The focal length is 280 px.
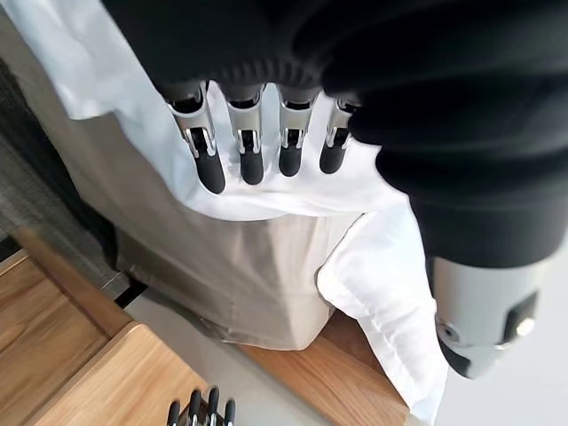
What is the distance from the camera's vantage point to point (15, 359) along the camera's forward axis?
1.429 ft

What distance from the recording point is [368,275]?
0.513 meters

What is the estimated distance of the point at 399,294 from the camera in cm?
51.7

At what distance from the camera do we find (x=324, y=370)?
25.79 inches

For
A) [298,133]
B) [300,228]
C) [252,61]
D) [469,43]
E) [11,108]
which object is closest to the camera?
[469,43]

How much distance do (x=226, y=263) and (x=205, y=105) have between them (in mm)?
390

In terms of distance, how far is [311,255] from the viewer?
0.454 meters

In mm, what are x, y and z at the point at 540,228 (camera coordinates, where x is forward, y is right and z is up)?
(58, 52, 0)

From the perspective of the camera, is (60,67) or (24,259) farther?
(24,259)

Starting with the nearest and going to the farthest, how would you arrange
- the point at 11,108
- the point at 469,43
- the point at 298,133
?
the point at 469,43, the point at 298,133, the point at 11,108

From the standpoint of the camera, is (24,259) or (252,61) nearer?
(252,61)

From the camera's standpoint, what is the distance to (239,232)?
1.347ft

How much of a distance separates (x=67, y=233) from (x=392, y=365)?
848mm

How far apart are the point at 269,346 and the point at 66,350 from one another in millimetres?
366

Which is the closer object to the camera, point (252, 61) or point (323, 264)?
point (252, 61)

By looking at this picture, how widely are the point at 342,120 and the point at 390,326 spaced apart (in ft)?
1.634

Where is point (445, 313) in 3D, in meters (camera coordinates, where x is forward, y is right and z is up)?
(0.083, 0.047, -0.025)

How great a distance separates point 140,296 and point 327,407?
62.7 centimetres

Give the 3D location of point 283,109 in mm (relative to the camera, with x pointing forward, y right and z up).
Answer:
(140, -3, 60)

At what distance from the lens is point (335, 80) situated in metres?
0.062

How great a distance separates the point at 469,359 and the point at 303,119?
0.122 m

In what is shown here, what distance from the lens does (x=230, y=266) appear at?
491 mm

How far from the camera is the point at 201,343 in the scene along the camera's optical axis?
0.782 metres
